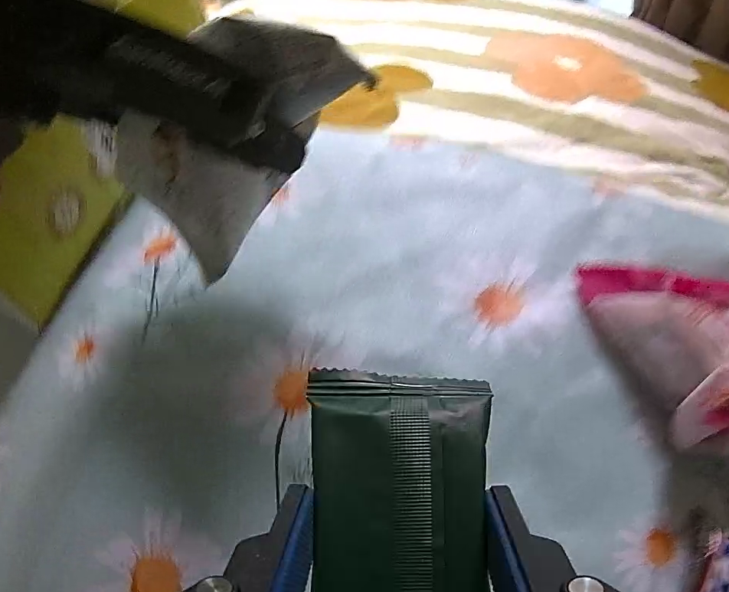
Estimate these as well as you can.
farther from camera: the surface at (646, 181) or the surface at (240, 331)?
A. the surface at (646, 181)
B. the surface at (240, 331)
A
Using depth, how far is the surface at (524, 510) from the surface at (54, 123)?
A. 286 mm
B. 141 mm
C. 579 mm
A
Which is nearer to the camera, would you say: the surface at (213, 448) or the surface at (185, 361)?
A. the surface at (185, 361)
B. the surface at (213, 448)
B
